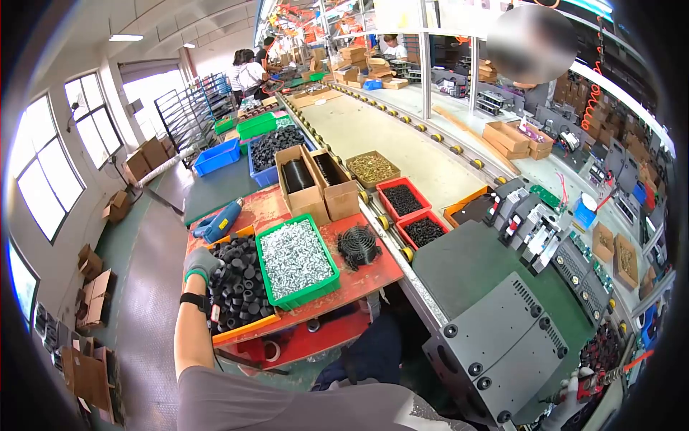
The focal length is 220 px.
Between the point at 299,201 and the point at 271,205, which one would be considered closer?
the point at 299,201

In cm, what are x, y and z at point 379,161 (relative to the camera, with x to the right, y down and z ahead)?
(15.3, -23.1, 93.2)

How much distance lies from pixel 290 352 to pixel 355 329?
30.1 centimetres

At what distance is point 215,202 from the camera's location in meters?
0.914

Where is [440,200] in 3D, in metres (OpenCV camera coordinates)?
(0.372, -0.056, 0.793)

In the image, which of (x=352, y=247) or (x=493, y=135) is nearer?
(x=352, y=247)

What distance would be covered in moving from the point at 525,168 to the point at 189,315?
1.253 meters

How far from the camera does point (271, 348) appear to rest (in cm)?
76.7

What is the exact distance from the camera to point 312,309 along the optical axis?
507mm

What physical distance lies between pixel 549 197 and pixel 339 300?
2.407ft

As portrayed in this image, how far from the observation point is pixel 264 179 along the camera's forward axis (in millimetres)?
860

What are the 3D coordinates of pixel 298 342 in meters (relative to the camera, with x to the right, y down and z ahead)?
(-0.197, 0.543, 0.810)

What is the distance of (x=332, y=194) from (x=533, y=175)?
2.896 feet

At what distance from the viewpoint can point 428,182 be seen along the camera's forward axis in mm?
874

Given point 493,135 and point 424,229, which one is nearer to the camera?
point 424,229

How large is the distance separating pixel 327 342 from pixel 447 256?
619 mm

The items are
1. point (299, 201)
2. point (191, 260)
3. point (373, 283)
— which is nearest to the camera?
point (191, 260)

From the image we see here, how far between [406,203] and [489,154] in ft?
1.660

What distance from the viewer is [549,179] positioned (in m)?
0.665

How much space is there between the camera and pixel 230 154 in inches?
42.29

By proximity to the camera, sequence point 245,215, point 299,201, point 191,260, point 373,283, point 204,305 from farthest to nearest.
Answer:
point 245,215 > point 299,201 > point 373,283 > point 191,260 > point 204,305

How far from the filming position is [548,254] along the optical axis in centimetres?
39.3

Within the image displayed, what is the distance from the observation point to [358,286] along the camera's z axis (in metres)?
0.525
